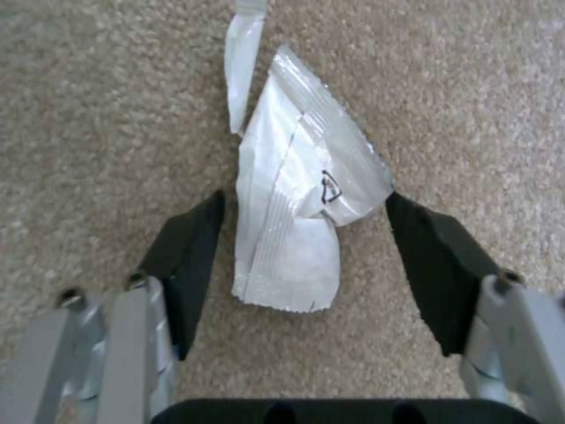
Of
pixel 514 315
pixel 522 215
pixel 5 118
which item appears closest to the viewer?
pixel 514 315

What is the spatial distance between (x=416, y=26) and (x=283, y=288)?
11.8cm

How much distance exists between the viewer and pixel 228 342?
128 millimetres

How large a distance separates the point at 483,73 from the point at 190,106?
0.153m

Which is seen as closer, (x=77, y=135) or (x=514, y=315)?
(x=514, y=315)

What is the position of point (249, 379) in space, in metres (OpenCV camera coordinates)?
(-0.016, 0.058, 0.130)

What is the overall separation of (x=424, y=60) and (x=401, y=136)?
1.27 inches

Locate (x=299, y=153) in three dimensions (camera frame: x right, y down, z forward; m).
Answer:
(0.007, -0.018, 0.118)

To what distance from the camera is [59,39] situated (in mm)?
113

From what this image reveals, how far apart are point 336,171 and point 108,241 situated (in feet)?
0.323

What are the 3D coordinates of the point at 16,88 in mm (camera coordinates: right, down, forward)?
(-103, -35, 109)

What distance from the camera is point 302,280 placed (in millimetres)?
123

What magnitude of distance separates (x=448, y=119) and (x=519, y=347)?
107 mm

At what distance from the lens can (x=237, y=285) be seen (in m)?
0.121

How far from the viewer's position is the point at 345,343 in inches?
5.48

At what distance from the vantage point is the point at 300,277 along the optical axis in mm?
123

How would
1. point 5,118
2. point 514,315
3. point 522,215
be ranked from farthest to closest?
point 522,215
point 5,118
point 514,315

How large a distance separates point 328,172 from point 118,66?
95 millimetres

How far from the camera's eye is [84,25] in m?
0.115

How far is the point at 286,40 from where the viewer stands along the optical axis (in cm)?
13.0

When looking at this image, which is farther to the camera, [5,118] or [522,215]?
[522,215]

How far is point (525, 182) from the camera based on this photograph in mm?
160
